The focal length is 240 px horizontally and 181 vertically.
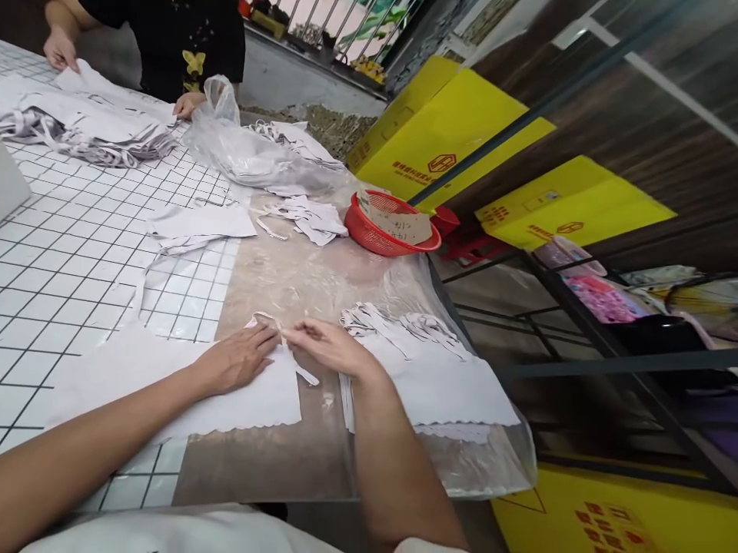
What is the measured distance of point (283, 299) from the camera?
0.450 m

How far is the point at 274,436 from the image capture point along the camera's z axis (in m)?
0.309

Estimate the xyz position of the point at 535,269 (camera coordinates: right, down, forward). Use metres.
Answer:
(0.814, -0.051, 1.769)

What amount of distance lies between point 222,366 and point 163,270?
0.777ft

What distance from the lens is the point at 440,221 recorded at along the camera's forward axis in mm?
2278

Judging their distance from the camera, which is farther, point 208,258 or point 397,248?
point 397,248

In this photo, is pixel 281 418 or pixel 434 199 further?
pixel 434 199

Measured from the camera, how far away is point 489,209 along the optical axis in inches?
102.83

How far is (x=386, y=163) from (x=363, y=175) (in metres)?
0.144

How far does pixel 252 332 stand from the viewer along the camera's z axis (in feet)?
1.148

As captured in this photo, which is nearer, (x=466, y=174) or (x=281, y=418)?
(x=281, y=418)

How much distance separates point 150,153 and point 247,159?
0.753 feet

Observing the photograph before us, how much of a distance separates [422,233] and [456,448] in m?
0.676

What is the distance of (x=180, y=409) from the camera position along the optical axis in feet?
0.734

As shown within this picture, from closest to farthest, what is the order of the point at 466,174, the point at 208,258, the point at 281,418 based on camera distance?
the point at 281,418, the point at 208,258, the point at 466,174

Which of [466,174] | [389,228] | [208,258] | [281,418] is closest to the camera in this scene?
[281,418]

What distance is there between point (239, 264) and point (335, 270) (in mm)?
235

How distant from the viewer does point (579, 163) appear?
6.304ft

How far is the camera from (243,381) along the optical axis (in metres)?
0.295

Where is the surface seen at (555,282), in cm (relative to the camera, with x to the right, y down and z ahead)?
(85.3, 4.1, 168.8)

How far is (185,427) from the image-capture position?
238 mm

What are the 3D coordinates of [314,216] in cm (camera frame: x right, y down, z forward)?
(-14.2, -21.4, 65.6)

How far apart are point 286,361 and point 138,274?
12.13 inches
